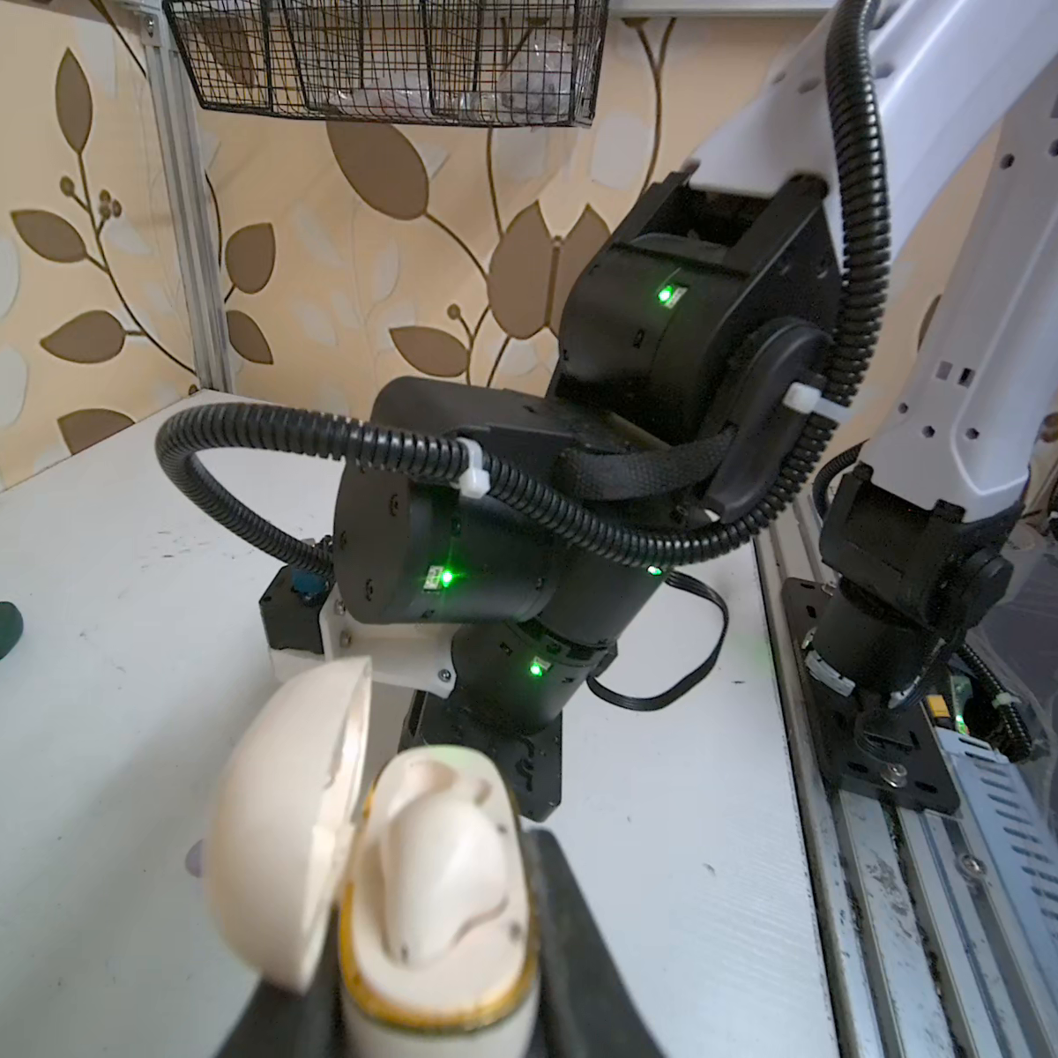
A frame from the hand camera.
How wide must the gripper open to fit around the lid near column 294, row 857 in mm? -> about 17 mm
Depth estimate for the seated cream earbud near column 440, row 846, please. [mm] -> about 67 mm
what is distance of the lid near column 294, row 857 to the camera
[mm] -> about 67 mm
